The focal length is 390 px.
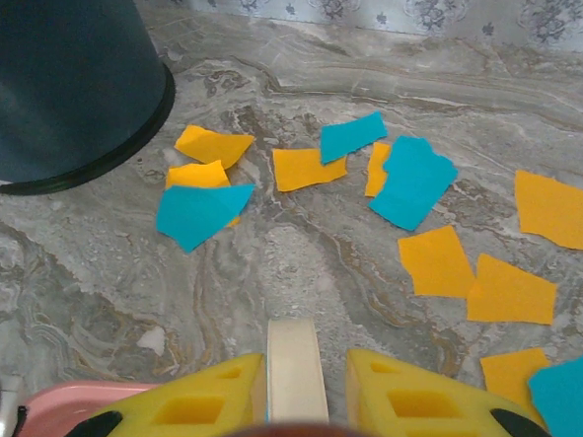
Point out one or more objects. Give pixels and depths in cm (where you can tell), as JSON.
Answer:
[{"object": "dustpan", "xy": [53, 411]}, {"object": "scraps", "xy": [410, 180], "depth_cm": 31.9}, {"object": "bin", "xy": [64, 75], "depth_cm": 31.5}]

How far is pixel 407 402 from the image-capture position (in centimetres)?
7.0

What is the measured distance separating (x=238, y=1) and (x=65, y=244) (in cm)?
37.0

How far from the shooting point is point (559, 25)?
1.228 ft

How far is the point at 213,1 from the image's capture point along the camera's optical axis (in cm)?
51.8

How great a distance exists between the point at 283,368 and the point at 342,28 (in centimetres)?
46.4

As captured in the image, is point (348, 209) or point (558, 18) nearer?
point (348, 209)

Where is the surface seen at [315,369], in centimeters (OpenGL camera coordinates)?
(0.6, -3.6, -9.2)

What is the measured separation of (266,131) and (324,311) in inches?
7.61

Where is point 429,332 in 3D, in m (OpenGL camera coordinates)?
(0.090, -0.075, -0.248)

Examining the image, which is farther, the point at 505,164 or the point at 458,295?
the point at 505,164

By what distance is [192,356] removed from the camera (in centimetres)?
26.2

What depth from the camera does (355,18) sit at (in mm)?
456

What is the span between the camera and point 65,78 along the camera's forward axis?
31.6cm

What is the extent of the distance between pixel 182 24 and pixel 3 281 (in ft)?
1.268

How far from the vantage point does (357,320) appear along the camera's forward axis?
26.0 cm

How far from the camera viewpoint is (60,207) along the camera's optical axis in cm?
35.9

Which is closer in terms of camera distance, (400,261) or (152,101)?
(400,261)
